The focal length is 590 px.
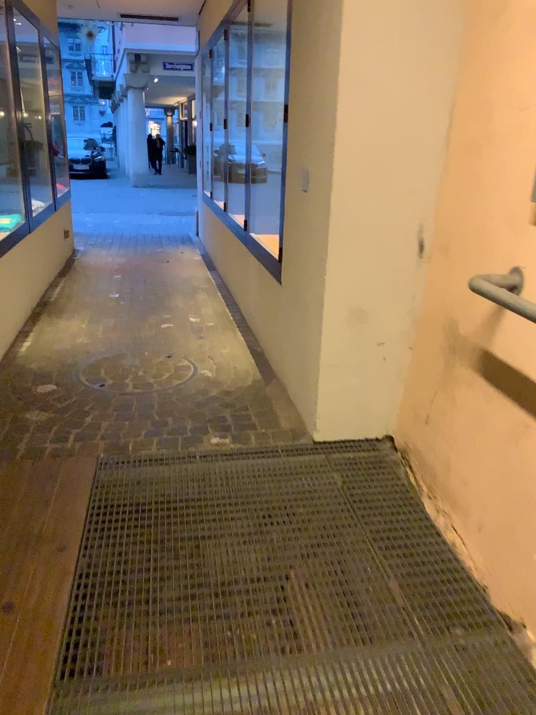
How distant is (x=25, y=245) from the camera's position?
4.11m

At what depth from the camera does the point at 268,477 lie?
2342mm

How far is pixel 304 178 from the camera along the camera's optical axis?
2.53 meters

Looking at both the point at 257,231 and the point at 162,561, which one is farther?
the point at 257,231

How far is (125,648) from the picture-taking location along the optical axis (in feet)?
5.06

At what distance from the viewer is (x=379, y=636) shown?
1.59 m

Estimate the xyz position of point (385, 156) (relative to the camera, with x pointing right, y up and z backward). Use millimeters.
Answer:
(450, 734, -2246)

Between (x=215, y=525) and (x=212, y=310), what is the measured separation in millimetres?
2659

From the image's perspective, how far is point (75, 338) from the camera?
3.80 metres

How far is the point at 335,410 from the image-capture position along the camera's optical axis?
2561 mm

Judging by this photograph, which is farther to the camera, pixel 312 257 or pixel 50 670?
pixel 312 257

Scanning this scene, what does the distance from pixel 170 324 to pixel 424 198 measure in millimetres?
2257

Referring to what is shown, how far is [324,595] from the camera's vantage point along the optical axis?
1727 mm

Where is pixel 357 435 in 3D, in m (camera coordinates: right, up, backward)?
(0.40, -0.38, -2.63)

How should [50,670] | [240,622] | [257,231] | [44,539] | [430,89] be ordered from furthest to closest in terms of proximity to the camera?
[257,231], [430,89], [44,539], [240,622], [50,670]

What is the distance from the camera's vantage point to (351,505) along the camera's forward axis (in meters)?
2.16

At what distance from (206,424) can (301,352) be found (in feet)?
1.81

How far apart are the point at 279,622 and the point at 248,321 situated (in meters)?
2.72

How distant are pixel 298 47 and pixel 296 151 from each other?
1.51 feet

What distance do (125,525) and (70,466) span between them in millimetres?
473

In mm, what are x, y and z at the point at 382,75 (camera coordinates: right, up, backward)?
(416, 986, -2125)

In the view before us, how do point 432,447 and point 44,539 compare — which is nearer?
point 44,539

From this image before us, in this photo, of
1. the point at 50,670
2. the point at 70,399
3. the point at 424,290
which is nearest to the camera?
the point at 50,670
